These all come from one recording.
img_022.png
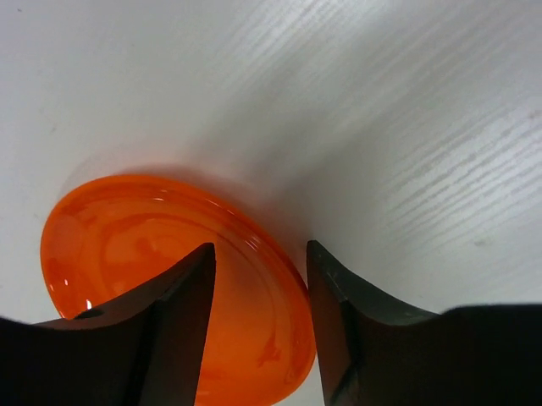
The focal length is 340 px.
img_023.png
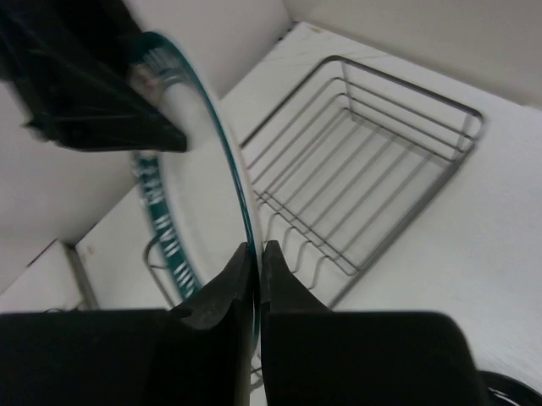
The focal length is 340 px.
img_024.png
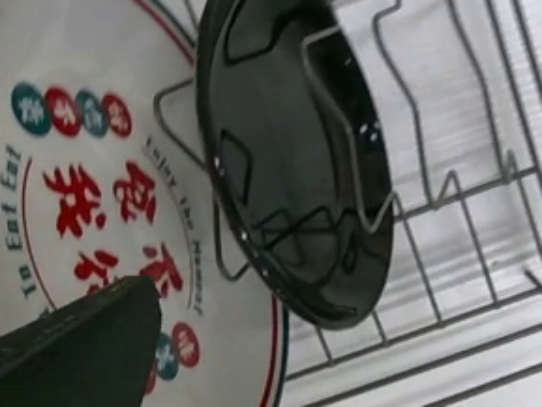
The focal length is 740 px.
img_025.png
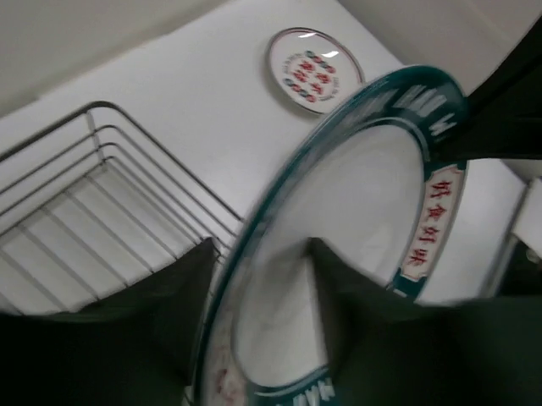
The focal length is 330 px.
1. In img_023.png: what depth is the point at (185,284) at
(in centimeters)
Approx. 22.5 centimeters.
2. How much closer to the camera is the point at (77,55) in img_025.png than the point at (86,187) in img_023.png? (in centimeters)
25.3 centimeters.
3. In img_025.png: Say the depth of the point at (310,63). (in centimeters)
Approx. 63.8 centimeters.
